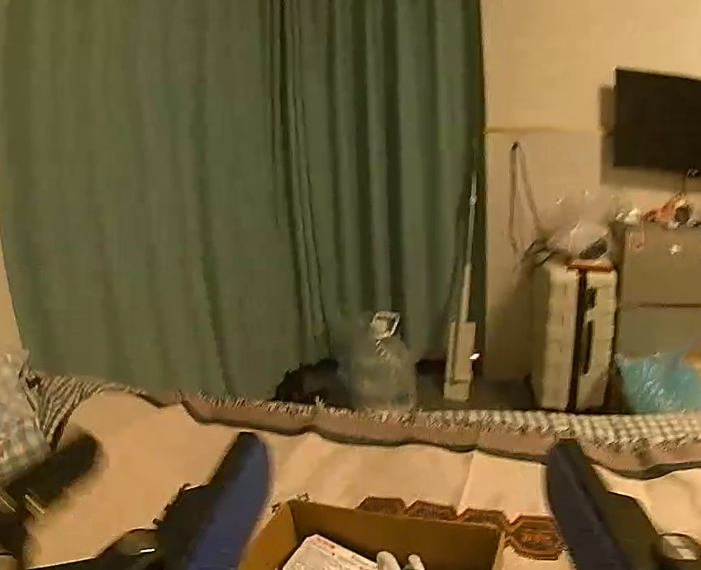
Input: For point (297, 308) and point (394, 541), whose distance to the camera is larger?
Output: point (297, 308)
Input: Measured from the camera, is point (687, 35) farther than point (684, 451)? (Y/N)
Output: Y
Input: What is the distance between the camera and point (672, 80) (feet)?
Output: 5.4 ft
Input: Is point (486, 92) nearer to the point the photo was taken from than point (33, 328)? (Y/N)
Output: N
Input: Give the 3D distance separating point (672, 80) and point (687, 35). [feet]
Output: 0.8 ft
